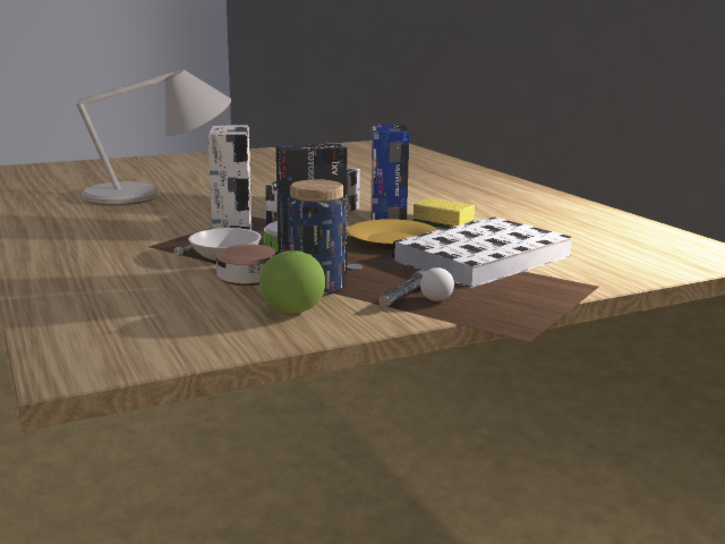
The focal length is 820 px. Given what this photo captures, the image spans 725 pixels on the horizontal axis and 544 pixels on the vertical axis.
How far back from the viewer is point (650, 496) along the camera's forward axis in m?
2.209

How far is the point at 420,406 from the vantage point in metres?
2.687

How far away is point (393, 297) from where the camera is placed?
1014mm

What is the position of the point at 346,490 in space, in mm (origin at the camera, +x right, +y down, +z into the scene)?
(-45, 593, 2221)

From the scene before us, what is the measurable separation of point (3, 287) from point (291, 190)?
0.405 m

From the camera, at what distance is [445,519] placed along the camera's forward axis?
2101mm

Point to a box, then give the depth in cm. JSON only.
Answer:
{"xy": [390, 171], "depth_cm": 135.4}

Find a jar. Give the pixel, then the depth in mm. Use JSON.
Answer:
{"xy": [320, 227], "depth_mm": 1025}

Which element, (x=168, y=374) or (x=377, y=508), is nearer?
(x=168, y=374)

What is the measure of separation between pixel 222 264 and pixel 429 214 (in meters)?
0.435

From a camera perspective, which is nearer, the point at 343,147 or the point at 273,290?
the point at 273,290

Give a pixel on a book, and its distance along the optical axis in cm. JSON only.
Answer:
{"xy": [483, 249], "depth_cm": 115.9}

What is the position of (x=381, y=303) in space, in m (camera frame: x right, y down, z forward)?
(0.023, 0.039, 1.010)

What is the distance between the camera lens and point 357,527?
206.4 cm

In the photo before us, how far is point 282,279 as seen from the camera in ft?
3.147

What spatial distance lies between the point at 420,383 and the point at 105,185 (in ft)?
5.074

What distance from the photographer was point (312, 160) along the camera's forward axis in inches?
42.44

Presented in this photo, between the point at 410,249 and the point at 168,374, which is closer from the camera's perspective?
the point at 168,374

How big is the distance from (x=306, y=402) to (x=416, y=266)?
1609 mm

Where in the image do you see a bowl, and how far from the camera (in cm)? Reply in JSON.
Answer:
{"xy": [221, 240], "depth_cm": 124.6}

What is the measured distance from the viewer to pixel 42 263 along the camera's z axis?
117.4 cm
